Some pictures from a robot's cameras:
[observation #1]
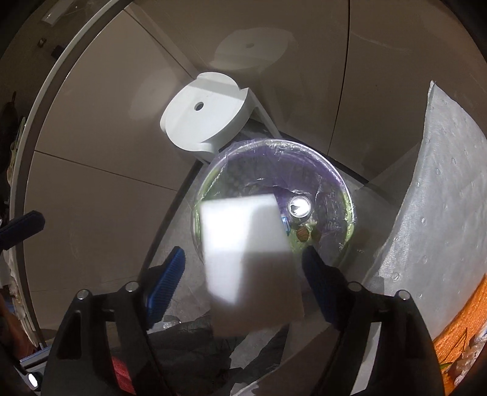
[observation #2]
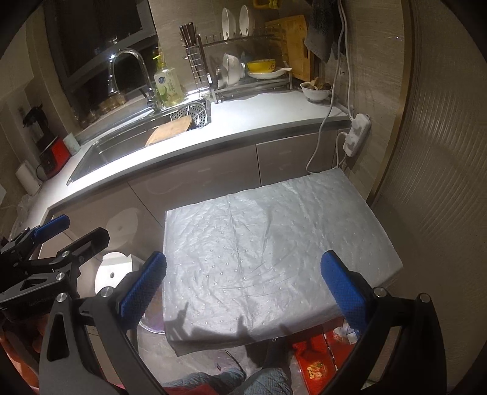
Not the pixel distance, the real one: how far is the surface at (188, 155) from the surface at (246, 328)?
484 mm.
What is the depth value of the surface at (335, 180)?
538 mm.
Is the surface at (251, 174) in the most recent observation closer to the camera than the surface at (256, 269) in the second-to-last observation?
Nope.
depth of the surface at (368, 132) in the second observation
461 mm.
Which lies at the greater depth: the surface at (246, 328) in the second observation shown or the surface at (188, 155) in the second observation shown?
The surface at (188, 155) in the second observation shown.
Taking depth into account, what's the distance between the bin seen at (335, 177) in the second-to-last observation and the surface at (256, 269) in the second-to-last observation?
212 mm.
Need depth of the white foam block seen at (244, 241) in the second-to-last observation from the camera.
124 mm.
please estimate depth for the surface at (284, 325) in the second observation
313 mm.
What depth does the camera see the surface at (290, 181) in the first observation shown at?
351 mm.
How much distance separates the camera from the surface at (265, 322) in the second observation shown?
319 mm.
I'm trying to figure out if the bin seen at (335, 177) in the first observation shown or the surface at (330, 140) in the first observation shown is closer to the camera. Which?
The bin seen at (335, 177) in the first observation shown.
